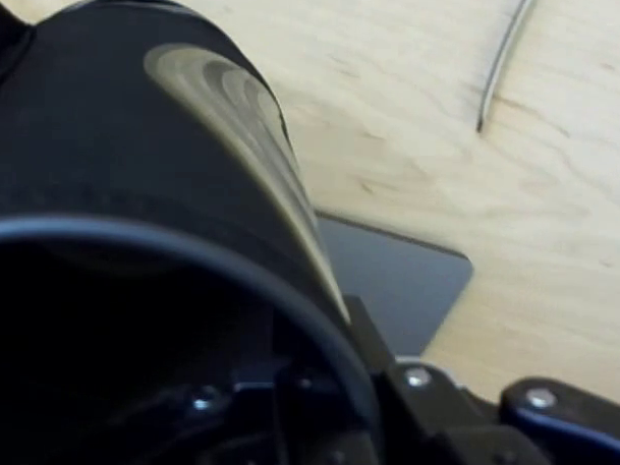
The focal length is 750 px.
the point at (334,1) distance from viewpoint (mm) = 352
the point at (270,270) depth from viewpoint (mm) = 107
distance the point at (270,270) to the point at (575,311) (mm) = 396
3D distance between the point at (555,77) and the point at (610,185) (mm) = 73
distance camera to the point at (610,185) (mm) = 424
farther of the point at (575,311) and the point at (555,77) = point at (575,311)
